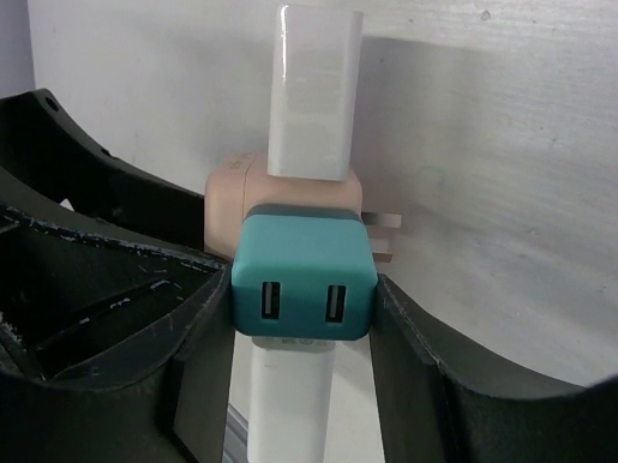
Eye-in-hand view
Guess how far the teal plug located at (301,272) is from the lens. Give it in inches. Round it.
5
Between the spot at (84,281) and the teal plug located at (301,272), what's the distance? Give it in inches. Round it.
3
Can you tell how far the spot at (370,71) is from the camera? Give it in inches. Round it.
8
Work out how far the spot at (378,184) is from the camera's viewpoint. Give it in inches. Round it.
9
